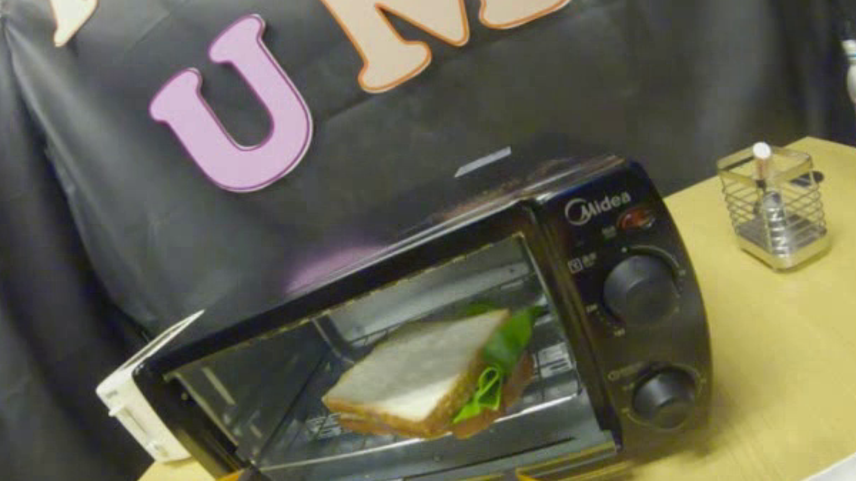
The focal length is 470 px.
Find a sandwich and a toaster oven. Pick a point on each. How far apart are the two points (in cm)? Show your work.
Sandwich: pixel (441, 376), depth ~ 26.7 cm
Toaster oven: pixel (542, 236), depth ~ 18.9 cm
Difference in the image plane ~ 8.9 cm
Depth difference = 26.7 - 18.9 = 7.8 cm
Straight-line distance = sqrt(difference in the image plane**2 + depth difference**2) = sqrt(8.9**2 + 7.8**2) = 11.8 cm
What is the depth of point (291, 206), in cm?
78.0
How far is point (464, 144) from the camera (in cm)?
65.6
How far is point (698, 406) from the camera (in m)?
0.210
